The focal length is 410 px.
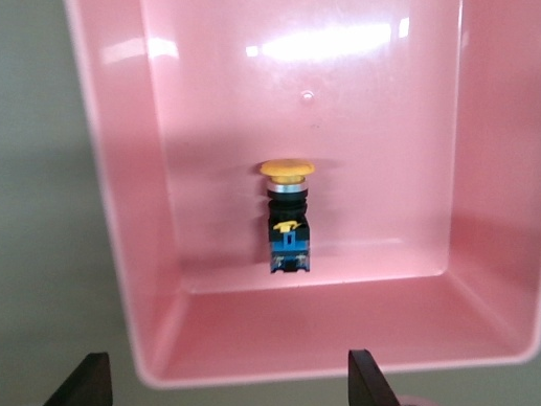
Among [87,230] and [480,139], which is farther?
[87,230]

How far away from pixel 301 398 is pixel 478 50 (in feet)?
1.036

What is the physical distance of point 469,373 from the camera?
0.368 meters

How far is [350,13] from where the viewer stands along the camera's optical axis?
0.281 meters

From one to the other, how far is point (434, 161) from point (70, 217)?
0.940 ft

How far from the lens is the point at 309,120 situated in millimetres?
300

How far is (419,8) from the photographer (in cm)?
28.1

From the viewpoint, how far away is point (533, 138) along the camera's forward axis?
22.8 centimetres

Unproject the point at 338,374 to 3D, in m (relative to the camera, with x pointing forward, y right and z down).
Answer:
(0.244, 0.041, 0.104)

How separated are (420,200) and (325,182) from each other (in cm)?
7.5

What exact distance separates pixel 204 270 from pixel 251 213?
0.204 feet

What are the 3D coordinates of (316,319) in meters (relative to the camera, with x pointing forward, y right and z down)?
(0.295, 0.033, 0.085)

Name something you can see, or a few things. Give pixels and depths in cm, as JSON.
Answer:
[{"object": "bin", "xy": [119, 221], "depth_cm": 22.1}]

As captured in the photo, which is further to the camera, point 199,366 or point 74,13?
point 199,366

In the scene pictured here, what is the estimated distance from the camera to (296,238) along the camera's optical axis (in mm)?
288

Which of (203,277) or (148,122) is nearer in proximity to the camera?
(148,122)

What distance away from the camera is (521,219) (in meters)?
0.242

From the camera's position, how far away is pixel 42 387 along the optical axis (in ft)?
1.174
